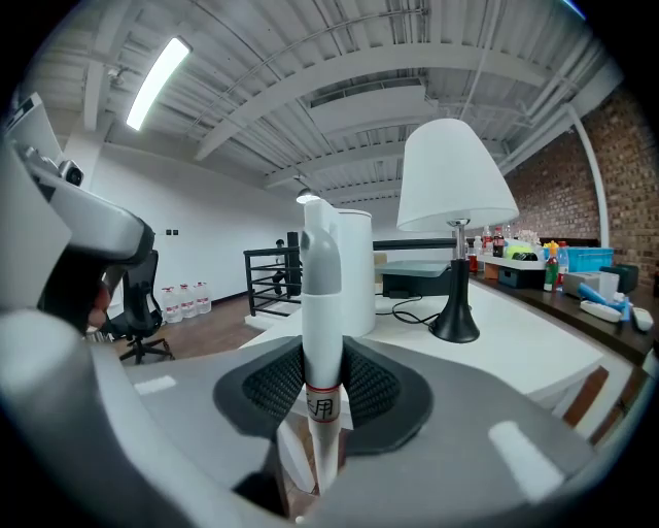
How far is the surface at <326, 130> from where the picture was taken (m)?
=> 1.79m
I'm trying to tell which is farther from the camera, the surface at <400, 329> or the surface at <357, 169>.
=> the surface at <357, 169>
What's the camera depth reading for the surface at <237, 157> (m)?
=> 2.54m
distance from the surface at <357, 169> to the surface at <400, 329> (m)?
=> 4.11m
